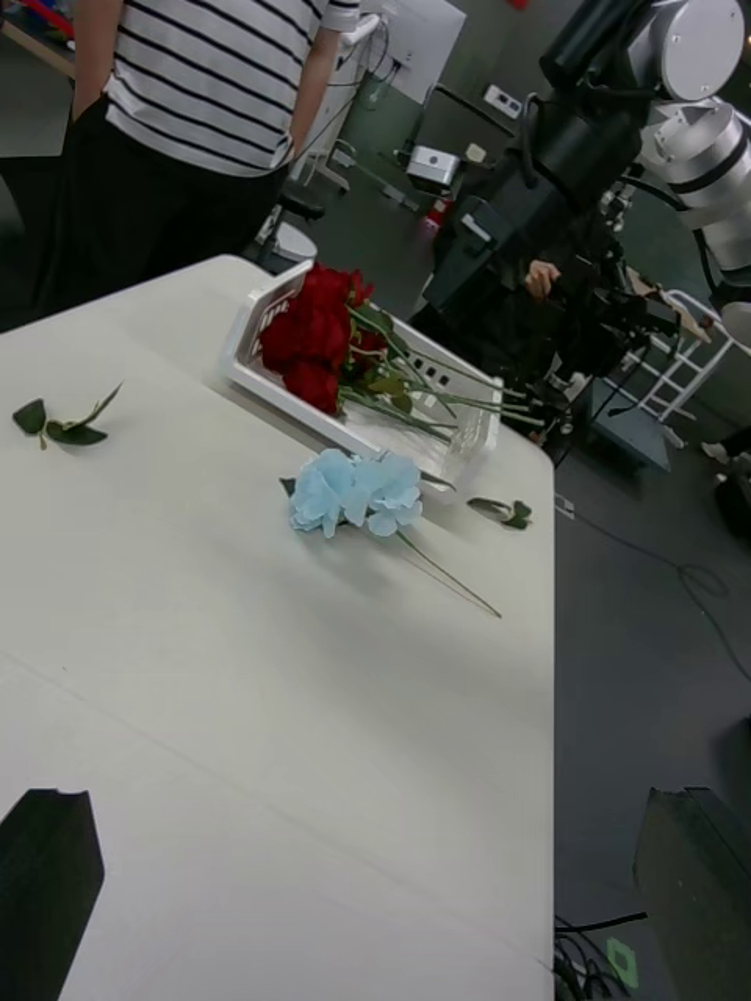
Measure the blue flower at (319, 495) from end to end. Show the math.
True span ≈ 9.4 cm
Opposite edges: (306, 531), (337, 451)
Apparent span = sqrt((337 - 306)^2 + (531 - 451)^2) = 86 px
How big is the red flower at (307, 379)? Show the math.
True span ≈ 7.7 cm
Opposite edges: (289, 368), (337, 397)
Apparent span = sqrt((337 - 289)^2 + (397 - 368)^2) = 56 px
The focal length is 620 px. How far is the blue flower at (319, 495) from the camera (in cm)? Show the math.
Distance = focal length * true span / apparent span = 620 * 9.4 / 86 = 67.8 cm
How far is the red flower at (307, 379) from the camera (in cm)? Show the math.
Distance = focal length * true span / apparent span = 620 * 7.7 / 56 = 85.2 cm
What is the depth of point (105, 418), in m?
0.651
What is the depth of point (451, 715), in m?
0.589
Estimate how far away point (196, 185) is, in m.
1.194
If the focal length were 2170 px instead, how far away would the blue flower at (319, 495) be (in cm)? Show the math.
Distance = focal length * true span / apparent span = 2170 * 9.4 / 86 = 237.2 cm
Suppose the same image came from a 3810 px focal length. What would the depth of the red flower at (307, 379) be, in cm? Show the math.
Distance = focal length * true span / apparent span = 3810 * 7.7 / 56 = 523.9 cm
